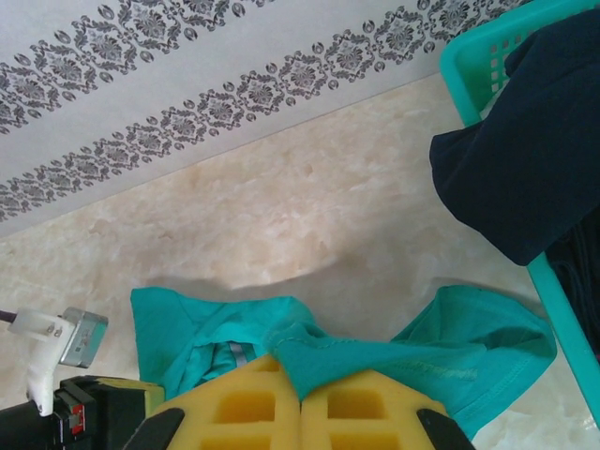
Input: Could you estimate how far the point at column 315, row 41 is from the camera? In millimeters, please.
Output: 413 mm
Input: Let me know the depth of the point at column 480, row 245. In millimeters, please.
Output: 357 mm
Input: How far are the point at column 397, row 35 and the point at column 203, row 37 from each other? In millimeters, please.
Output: 215 mm
